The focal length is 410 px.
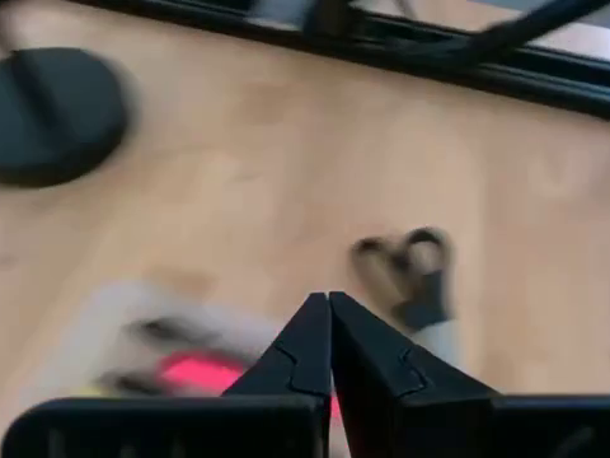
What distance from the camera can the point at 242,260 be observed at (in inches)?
11.51

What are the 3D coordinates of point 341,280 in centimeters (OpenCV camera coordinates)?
(2.5, 3.6, 29.1)

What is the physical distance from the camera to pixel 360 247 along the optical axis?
1.004 feet

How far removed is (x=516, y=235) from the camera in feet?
1.064

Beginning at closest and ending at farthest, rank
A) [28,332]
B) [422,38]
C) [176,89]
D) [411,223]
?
[28,332]
[411,223]
[176,89]
[422,38]

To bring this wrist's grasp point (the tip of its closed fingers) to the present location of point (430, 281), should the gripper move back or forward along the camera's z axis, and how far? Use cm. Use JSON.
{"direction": "forward", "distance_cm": 18.2}

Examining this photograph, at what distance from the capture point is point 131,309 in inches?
10.47

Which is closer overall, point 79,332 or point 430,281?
point 79,332

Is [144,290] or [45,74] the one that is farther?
[45,74]

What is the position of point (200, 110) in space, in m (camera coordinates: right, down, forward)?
(-0.096, -0.108, 0.373)

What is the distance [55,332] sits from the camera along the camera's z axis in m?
0.253

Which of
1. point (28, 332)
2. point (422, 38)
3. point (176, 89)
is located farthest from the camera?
point (422, 38)

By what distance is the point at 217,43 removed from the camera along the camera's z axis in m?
0.428

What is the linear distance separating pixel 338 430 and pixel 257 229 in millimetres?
147

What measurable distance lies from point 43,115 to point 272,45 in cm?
23.2

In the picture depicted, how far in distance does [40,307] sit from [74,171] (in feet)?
0.373

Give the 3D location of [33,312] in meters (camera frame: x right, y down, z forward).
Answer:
(-0.178, 0.055, 0.259)

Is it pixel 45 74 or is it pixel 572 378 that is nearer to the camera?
pixel 572 378

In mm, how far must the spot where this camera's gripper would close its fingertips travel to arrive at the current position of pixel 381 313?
179

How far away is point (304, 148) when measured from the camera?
0.357 metres

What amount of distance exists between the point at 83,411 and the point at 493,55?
472 mm

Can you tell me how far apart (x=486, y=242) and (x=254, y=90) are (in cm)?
24.5

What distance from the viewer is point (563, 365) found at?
10.65 inches

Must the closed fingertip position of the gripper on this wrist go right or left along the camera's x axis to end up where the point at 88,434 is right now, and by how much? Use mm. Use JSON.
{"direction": "left", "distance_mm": 24}

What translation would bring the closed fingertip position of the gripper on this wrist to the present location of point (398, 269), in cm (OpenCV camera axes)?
(6.1, 0.8, 18.8)

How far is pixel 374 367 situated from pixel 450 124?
1.192 feet

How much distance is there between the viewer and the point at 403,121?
0.384m
